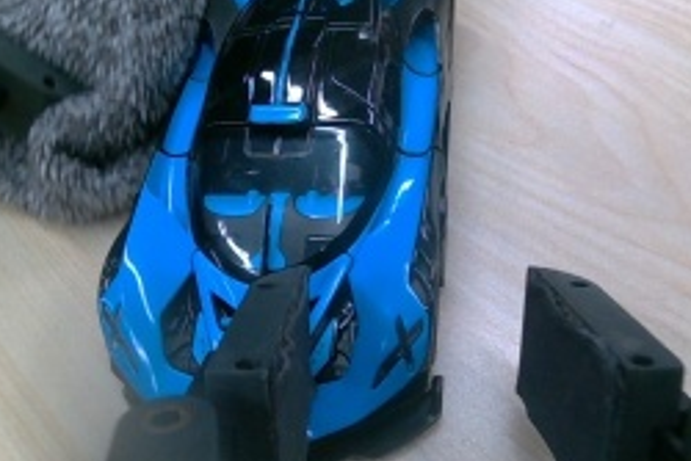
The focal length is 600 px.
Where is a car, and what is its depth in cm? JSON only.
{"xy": [297, 175], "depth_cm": 12.2}
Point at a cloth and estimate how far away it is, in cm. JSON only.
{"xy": [106, 17], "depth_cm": 13.8}
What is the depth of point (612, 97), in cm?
15.4
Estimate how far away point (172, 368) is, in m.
0.111
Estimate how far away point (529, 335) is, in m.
0.095
